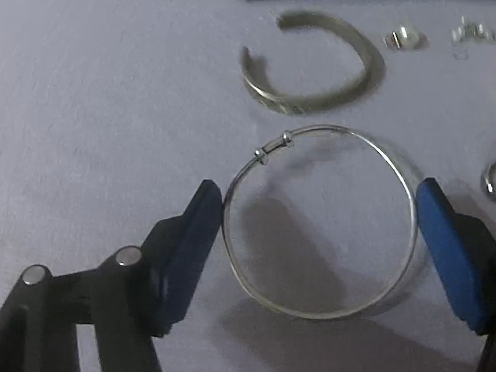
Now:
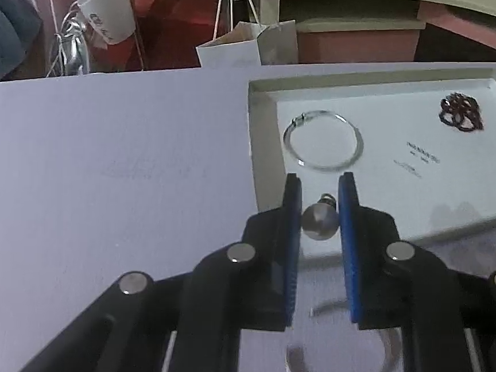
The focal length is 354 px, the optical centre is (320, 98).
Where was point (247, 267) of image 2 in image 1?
on the gripper
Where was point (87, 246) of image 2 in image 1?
[68, 6]
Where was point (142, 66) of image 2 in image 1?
out of view
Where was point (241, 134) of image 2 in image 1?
out of view
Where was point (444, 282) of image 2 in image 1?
on the gripper
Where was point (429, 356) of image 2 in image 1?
on the gripper
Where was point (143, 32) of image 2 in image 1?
out of view
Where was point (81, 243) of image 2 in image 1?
[63, 5]
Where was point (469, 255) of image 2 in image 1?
[463, 9]
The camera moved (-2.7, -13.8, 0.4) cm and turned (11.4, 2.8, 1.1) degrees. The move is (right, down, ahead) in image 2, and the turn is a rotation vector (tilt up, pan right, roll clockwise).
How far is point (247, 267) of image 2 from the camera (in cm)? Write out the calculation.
Match in image 1: it moves with the camera, so can't triangulate
Depth ≈ 6.8 cm
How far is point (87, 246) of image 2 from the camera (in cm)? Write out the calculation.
Match in image 1: (68, 6)
Lens distortion: too large to triangulate
Depth ≈ 20.9 cm
